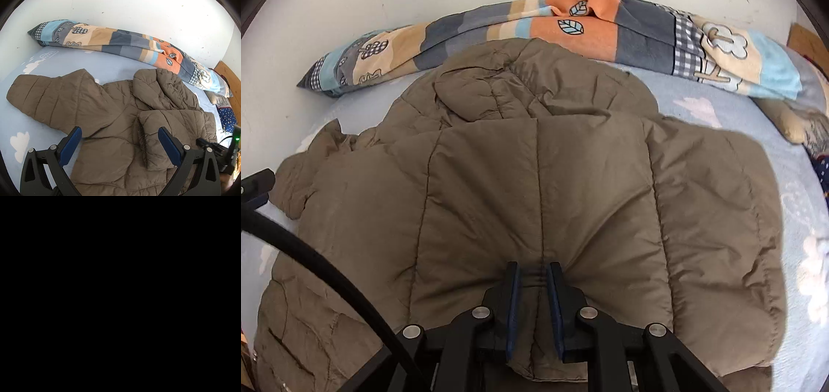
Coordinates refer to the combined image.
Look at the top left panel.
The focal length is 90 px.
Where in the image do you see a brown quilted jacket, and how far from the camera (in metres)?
[105, 105], 0.201 metres

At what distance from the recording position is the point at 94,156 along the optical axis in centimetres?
14.0

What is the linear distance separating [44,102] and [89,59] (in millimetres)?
311

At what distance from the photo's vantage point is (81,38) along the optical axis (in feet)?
1.334

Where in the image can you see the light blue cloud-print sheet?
(22, 120)

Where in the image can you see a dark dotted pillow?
(227, 117)

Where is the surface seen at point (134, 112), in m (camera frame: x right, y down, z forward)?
(0.035, 0.028, 0.229)

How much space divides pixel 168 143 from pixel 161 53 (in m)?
0.553

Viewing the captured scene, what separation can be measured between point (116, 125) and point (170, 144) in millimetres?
126

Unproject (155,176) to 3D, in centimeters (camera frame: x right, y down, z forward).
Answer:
(7.0, 15.0, 13.1)

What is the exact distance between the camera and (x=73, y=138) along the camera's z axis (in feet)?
0.279

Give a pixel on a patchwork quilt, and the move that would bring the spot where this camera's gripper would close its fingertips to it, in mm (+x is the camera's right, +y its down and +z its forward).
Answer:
[105, 39], offset (-80, -374, 297)

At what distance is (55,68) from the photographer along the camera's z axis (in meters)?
0.321

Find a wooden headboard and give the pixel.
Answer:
(229, 80)

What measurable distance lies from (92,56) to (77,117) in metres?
0.380

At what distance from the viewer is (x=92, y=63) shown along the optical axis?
391mm

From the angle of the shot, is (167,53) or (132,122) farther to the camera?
(167,53)

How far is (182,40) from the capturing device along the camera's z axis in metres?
0.658

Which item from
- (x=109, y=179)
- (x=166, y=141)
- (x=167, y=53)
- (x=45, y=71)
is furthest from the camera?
(x=167, y=53)

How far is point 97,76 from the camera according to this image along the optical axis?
340mm

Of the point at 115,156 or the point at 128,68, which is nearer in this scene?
the point at 115,156

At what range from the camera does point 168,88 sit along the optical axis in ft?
0.877
